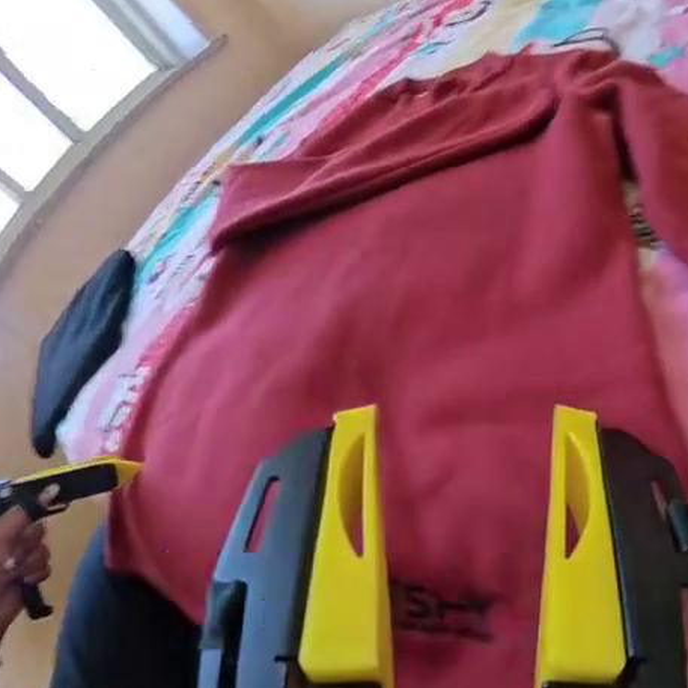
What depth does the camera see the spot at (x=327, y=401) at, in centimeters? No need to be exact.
27 cm

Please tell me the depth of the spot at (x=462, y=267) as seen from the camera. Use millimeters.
278 mm

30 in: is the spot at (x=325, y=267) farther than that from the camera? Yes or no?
No

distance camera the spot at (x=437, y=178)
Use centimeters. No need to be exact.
37 cm

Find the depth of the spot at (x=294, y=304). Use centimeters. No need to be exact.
36 cm

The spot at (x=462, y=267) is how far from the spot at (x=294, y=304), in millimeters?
144 mm

